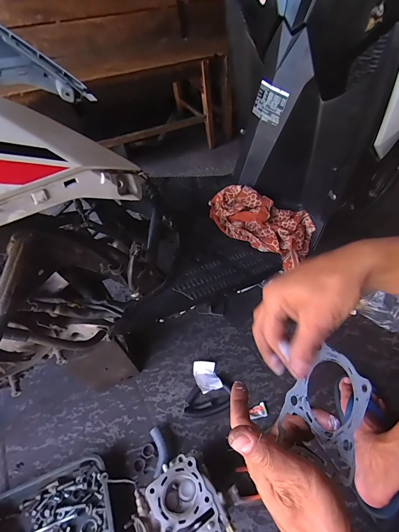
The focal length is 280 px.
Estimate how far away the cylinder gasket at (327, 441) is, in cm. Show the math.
Opposite edges: (275, 421), (353, 481)
True size ~ 9.8 cm
Apparent size = sqrt((353 - 275)**2 + (481 - 421)**2) = 98 px
Depth = focal length * true size / apparent size = 280 * 9.8 / 98 = 28.0 cm
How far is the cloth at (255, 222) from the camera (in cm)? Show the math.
Opposite edges: (213, 196), (308, 253)
True size ~ 24.0 cm
Apparent size = sqrt((308 - 213)**2 + (253 - 196)**2) = 111 px
Depth = focal length * true size / apparent size = 280 * 24.0 / 111 = 60.5 cm
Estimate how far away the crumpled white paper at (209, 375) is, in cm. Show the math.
Opposite edges: (196, 361), (208, 392)
True size ~ 8.5 cm
Apparent size = sqrt((208 - 196)**2 + (392 - 361)**2) = 33 px
Depth = focal length * true size / apparent size = 280 * 8.5 / 33 = 72.1 cm
